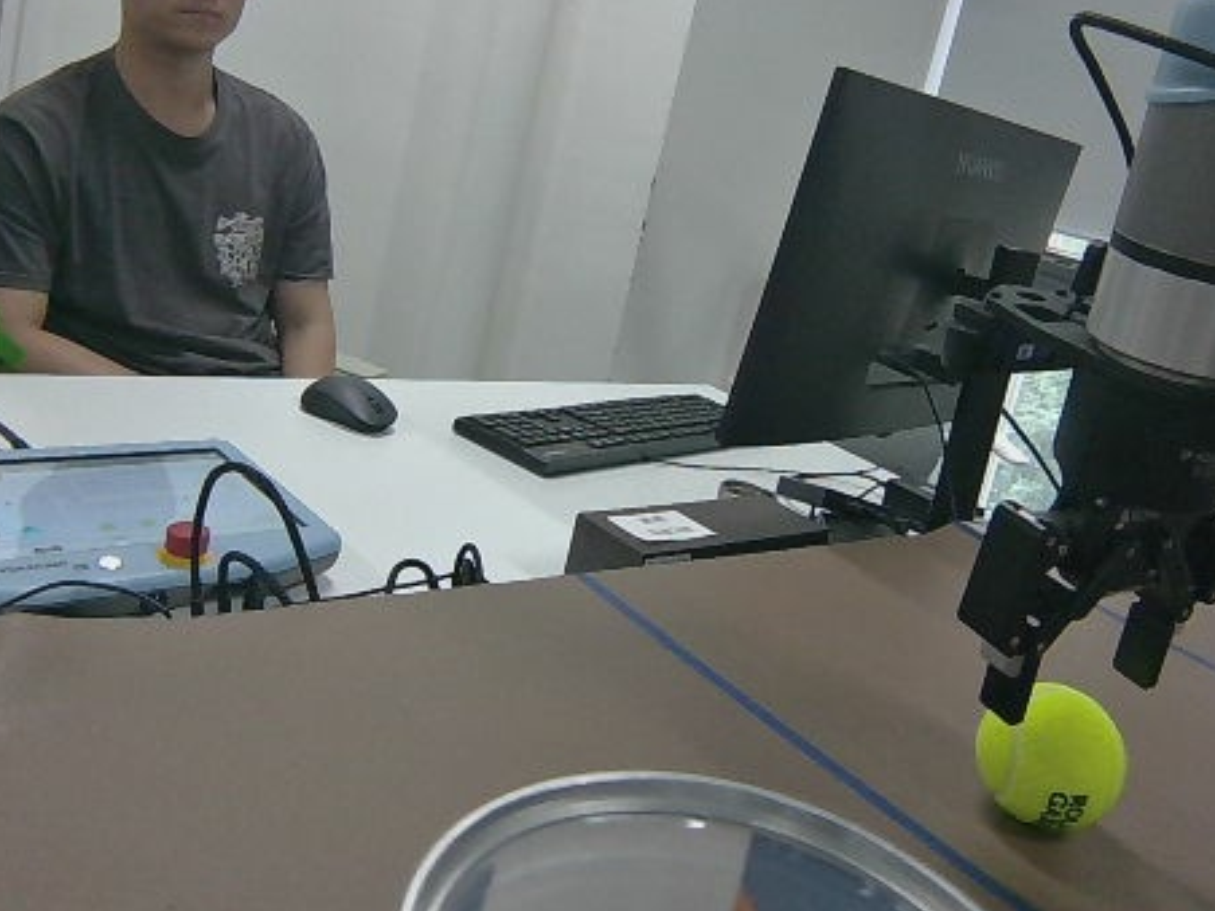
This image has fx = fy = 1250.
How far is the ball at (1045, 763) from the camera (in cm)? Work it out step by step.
True size ≈ 6.6 cm
Endpoints: (992, 793), (1115, 726)
Size in the image = √((1115 − 992)² + (793 − 726)²) = 140 px
Depth = focal length × true size / size in the image = 1250 × 6.6 / 140 = 58.9 cm
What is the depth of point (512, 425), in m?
1.331
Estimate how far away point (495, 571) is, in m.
1.005
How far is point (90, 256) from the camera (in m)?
1.513
